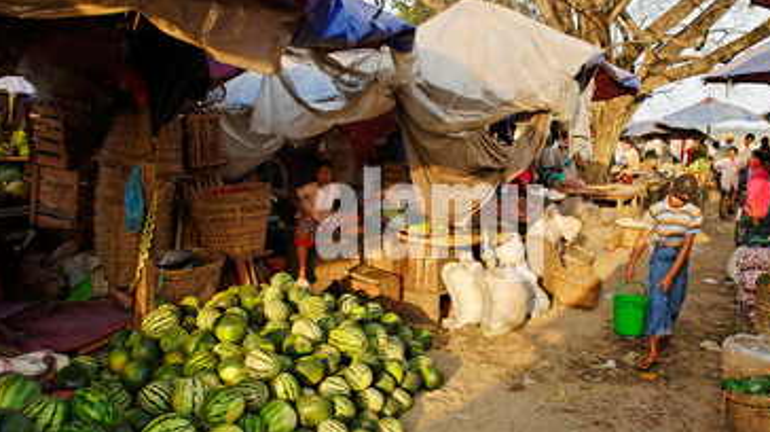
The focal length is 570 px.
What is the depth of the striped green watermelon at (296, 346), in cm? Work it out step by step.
Edge pixels: (282, 346), (314, 346)
True span ~ 26.0 cm
Apparent span = 314 - 282 = 32 px
Depth = focal length * true span / apparent span = 570 * 26.0 / 32 = 463.1 cm
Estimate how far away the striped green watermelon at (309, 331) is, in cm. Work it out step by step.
Edge pixels: (292, 323), (323, 336)
True span ~ 28.3 cm
Apparent span = sqrt((323 - 292)**2 + (336 - 323)**2) = 34 px
Depth = focal length * true span / apparent span = 570 * 28.3 / 34 = 474.4 cm
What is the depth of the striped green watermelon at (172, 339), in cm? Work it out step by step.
Edge pixels: (160, 348), (187, 331)
True span ~ 24.8 cm
Apparent span = sqrt((187 - 160)**2 + (348 - 331)**2) = 32 px
Depth = focal length * true span / apparent span = 570 * 24.8 / 32 = 441.8 cm
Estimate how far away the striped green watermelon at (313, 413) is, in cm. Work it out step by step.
Edge pixels: (295, 410), (332, 410)
True span ~ 25.8 cm
Apparent span = 332 - 295 = 37 px
Depth = focal length * true span / apparent span = 570 * 25.8 / 37 = 397.5 cm
